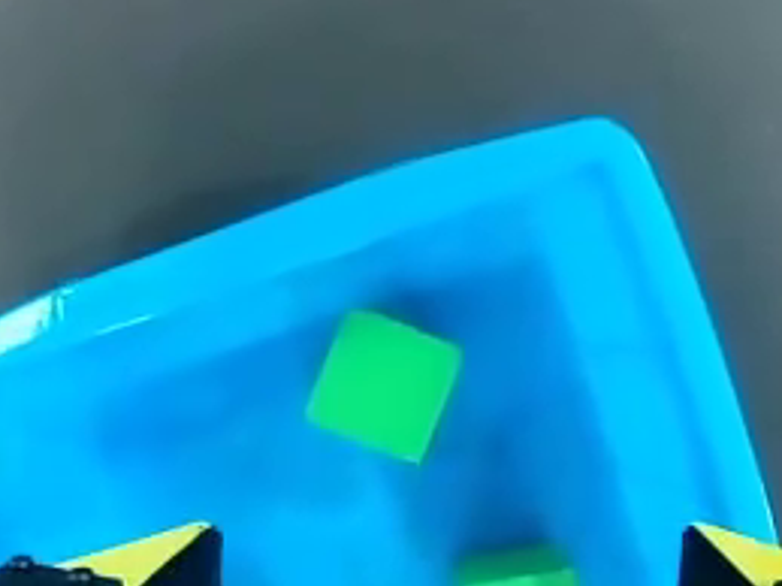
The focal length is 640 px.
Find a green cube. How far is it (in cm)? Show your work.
Position in the image: (387, 376)
Opposite edges: (327, 361), (442, 408)
Span in the image = √((442 - 327)² + (408 - 361)²) = 124 px
Physical span ≈ 2.9 cm
Depth = focal length · physical span / span in the image = 640 · 2.9 / 124 = 15.0 cm
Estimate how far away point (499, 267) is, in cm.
18.2
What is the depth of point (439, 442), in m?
0.178
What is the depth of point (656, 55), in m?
0.202
